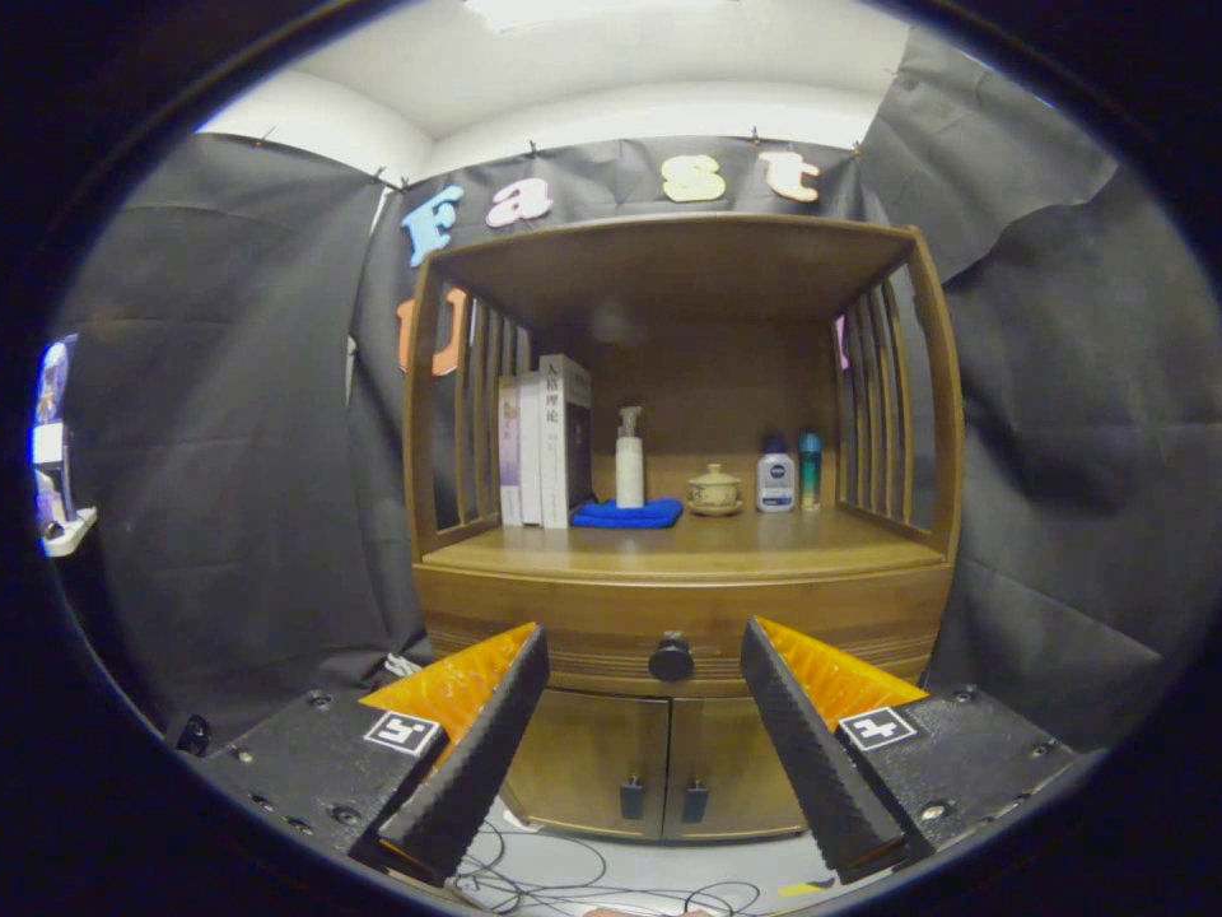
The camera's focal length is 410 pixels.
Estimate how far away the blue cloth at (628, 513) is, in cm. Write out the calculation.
Actual size: about 14.4 cm
Opposite edges: (575, 513), (680, 513)
Size in pixels = 680 - 575 = 105 px
Distance from the camera = focal length * actual size / size in pixels = 410 * 14.4 / 105 = 56.2 cm
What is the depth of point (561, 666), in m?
0.34
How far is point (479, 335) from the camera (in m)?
0.49
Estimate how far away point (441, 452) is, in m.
1.00
